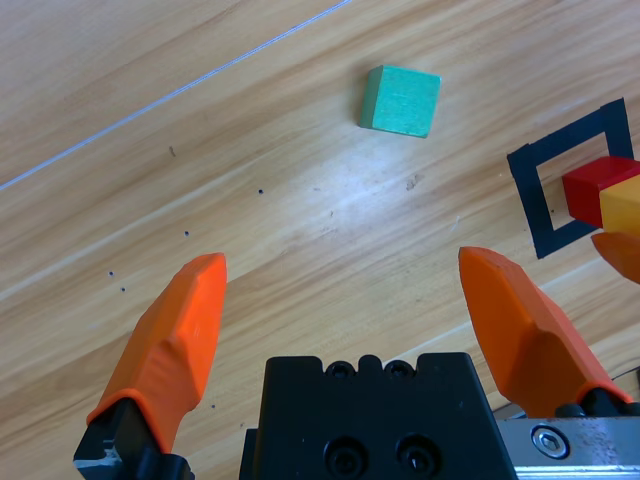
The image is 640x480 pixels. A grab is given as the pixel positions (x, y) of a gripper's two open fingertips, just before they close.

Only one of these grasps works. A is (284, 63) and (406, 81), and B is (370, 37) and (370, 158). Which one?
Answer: B

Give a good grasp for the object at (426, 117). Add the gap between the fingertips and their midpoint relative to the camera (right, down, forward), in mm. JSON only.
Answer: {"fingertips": [[373, 158], [411, 43]], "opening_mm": 83, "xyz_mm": [52, -101, 283]}

